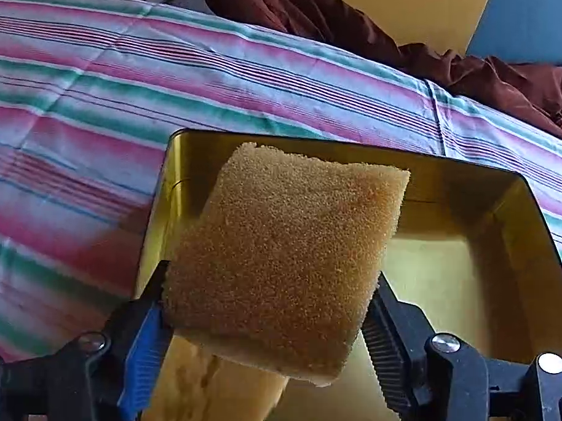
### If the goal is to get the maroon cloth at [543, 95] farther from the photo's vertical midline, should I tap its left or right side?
left

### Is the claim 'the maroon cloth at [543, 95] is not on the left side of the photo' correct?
yes

